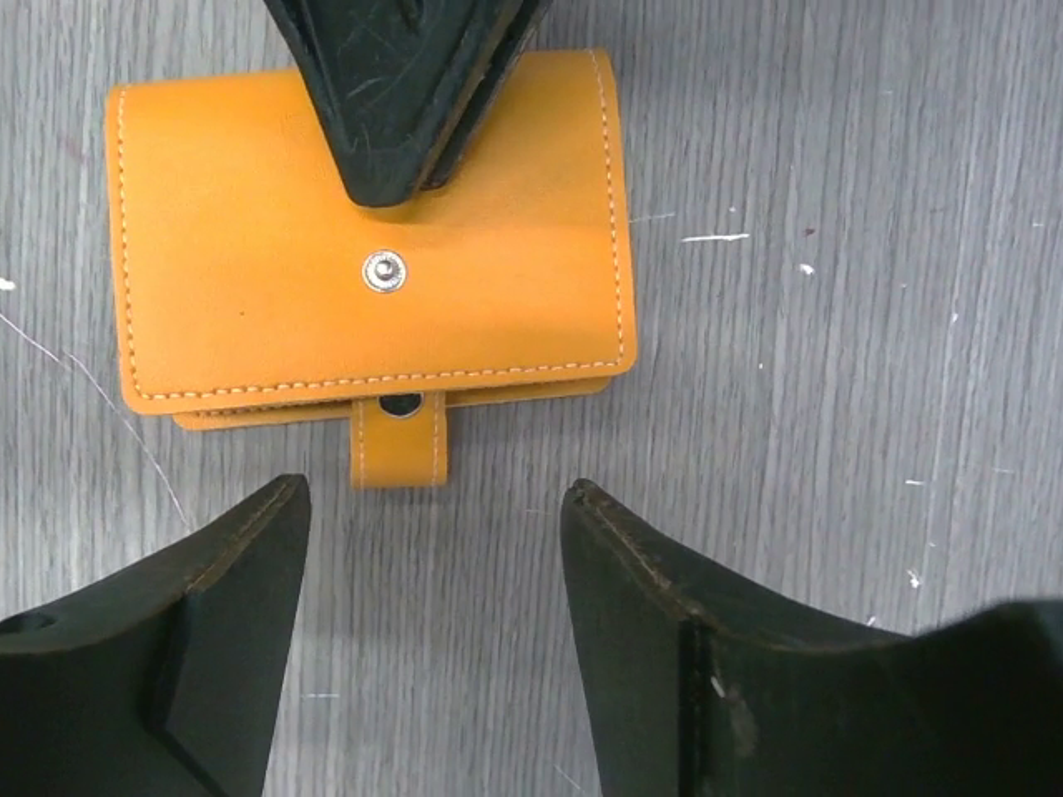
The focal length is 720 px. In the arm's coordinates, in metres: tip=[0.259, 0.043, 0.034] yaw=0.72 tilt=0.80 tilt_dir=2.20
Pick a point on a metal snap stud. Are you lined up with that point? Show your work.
Metal snap stud: pixel (386, 269)
Going straight down, the gripper lands at: (424, 484)
Error right in the image ≈ -0.009 m
Error up in the image ≈ 0.046 m
Image right, in the arm's axes = (cos(yaw), sin(yaw)) = (cos(0.72), sin(0.72)) = (0.752, 0.659)
Image up, in the arm's axes = (-sin(yaw), cos(yaw)) = (-0.659, 0.752)
Move = error right × image right + error up × image up = -0.009 × (0.752, 0.659) + 0.046 × (-0.659, 0.752) = (-0.037, 0.029) m
Target = tip + move = (0.259, 0.043) + (-0.037, 0.029) = (0.222, 0.072) m
Distance to move = √((-0.037)² + 0.029²) = 0.047 m
Lined up (within 0.02 m)? 0.047 ≥ 0.02, so no
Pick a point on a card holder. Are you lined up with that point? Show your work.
Card holder: pixel (313, 308)
Going straight down, the gripper lands at: (424, 484)
Error right in the image ≈ -0.023 m
Error up in the image ≈ 0.039 m
Image right, in the arm's axes = (cos(yaw), sin(yaw)) = (cos(0.72), sin(0.72)) = (0.752, 0.659)
Image up, in the arm's axes = (-sin(yaw), cos(yaw)) = (-0.659, 0.752)
Move = error right × image right + error up × image up = -0.023 × (0.752, 0.659) + 0.039 × (-0.659, 0.752) = (-0.043, 0.014) m
Target = tip + move = (0.259, 0.043) + (-0.043, 0.014) = (0.216, 0.057) m
Distance to move = √((-0.043)² + 0.014²) = 0.045 m
Lined up (within 0.02 m)? 0.045 ≥ 0.02, so no
